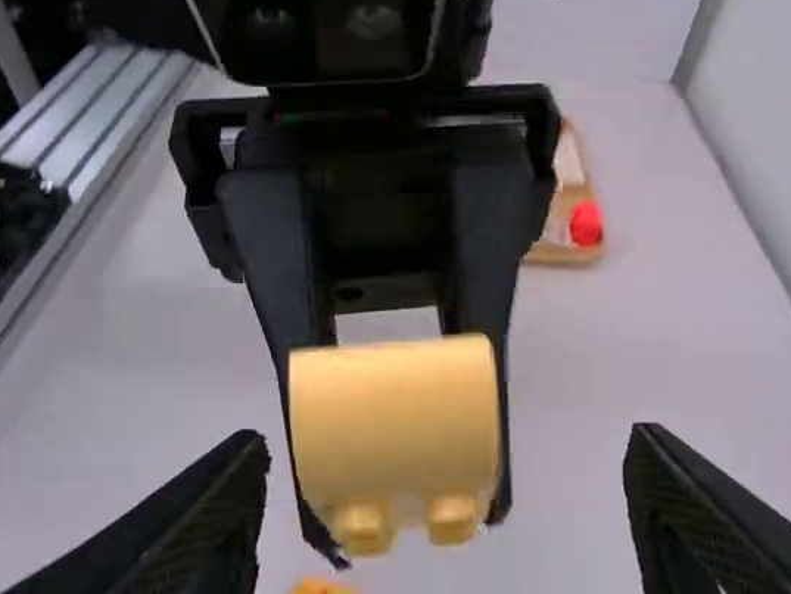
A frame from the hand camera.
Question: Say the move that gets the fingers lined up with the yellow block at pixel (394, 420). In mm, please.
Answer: left: 9 and up: 11

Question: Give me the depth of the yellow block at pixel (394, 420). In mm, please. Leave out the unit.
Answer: 88

